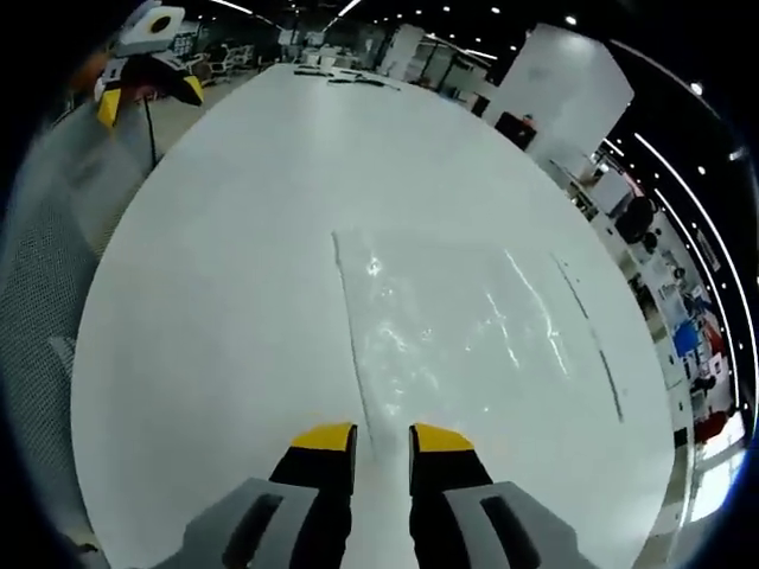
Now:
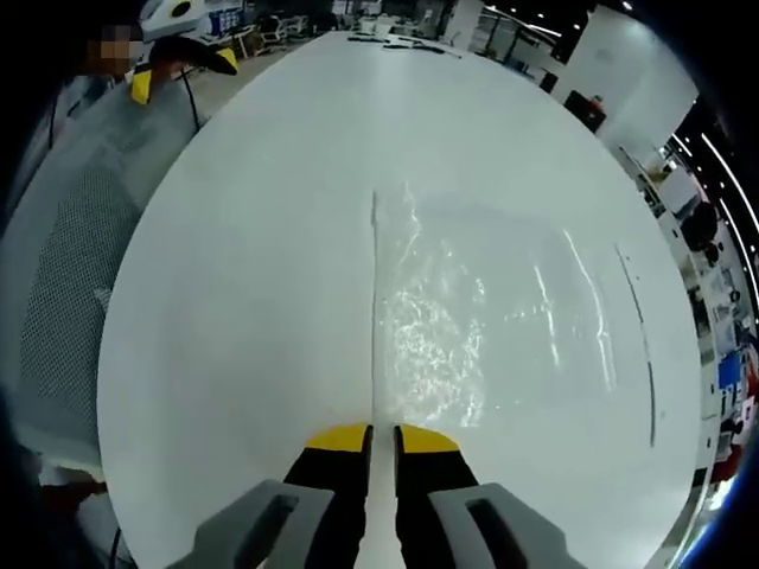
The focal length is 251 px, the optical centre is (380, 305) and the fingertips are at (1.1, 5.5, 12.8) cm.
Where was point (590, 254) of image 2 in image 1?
[530, 266]
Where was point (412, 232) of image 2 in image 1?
[373, 269]
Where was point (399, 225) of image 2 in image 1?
[361, 264]
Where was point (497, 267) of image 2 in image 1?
[450, 289]
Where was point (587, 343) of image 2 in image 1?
[540, 343]
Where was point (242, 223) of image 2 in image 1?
[209, 262]
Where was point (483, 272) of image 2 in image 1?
[439, 295]
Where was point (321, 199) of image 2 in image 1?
[285, 240]
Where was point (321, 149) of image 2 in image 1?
[278, 188]
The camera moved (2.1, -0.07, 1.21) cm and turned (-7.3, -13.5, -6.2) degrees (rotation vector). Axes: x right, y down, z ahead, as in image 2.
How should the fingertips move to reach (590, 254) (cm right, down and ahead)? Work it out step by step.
Same point in image 1: (530, 266)
Lens distortion: too large to triangulate
Depth by eye ≈ 20.8 cm
Right of the camera ≈ 23.9 cm
Down from the camera ≈ -5.8 cm
From the fingertips = (right, down, depth) - fingertips = (23.9, -5.8, 20.8) - (1.1, 5.5, 12.8) = (22.8, -11.3, 8.0) cm
Between the fingers? no
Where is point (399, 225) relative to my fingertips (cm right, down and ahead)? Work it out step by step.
Same point in image 1: (361, 264)
Lens distortion: small
Corrected for the turn = (361, 264) rotated by (7.3, 13.5, 6.2) degrees = (427, 231)
Disparity in x = 427 - 399 = 28 px
Pixels from centre = 427 - 380 = 47 px
Depth = (focal length × move right - pixels from centre × move ahead) / disparity = (251 × 2.1 - 47 × 1.21) / 28 = (527.1 - 56.87) / 28 = 470.23 / 28 = 16.8 cm
Right of the camera = (x - centre x) × depth / focal length = (399 - 380) × 16.8 / 251 = 1.3 cm
Down from the camera = (y - centre y) × depth / focal length = (225 - 305) × 16.8 / 251 = -5.4 cm
From the fingertips = (right, down, depth) - fingertips = (1.3, -5.4, 16.8) - (1.1, 5.5, 12.8) = (0.2, -10.9, 4.0) cm
Between the fingers? no
